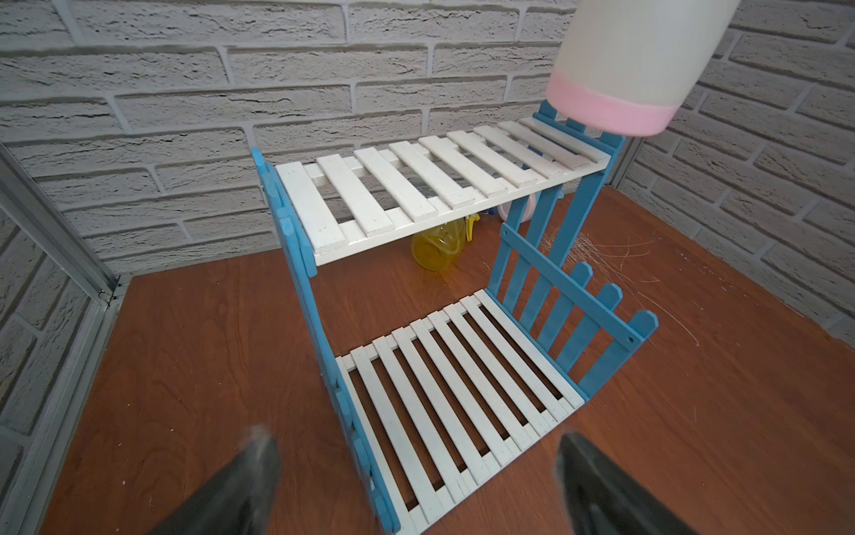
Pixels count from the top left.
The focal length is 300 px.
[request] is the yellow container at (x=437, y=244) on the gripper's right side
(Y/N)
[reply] Y
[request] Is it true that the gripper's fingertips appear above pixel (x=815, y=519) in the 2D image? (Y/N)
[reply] Y
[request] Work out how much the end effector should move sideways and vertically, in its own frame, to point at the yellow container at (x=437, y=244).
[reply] right: 3.0 cm, then down: 10.1 cm
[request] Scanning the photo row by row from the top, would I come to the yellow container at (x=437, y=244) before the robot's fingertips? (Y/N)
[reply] Y
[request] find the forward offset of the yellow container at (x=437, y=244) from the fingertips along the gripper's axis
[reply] 42.7 cm
